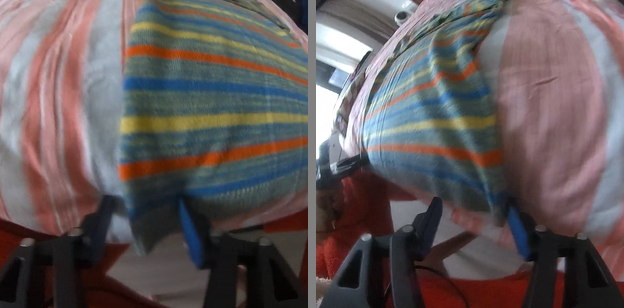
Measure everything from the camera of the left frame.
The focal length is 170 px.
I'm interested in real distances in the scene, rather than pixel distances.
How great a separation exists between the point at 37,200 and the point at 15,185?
0.020m

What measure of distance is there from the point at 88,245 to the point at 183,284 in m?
0.890

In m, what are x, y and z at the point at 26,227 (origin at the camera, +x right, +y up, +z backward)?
(-0.107, -0.062, -0.100)

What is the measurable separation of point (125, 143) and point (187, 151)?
3.8 cm

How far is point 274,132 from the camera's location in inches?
4.42

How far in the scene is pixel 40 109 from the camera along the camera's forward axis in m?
0.091

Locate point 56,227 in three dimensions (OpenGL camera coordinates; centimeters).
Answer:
(-7.3, -5.6, -10.3)

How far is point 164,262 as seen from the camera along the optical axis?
0.691 meters

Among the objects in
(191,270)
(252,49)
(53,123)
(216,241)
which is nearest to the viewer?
(216,241)

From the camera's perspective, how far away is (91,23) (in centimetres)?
11.3

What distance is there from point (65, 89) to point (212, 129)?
0.101 meters

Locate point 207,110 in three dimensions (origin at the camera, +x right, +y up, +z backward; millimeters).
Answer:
(35, 29, -104)

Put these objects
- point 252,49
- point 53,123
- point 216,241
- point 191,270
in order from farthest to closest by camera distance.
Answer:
1. point 191,270
2. point 252,49
3. point 53,123
4. point 216,241

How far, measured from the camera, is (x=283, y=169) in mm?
115

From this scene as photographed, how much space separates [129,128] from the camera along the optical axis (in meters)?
0.095

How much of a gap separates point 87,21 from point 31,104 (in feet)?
0.321

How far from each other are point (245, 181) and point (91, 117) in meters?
0.115

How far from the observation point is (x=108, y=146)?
95mm

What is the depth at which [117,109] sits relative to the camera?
0.096 m

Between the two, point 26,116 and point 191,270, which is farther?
point 191,270

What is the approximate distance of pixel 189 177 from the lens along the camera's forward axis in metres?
0.106

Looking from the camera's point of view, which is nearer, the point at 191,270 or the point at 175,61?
the point at 175,61
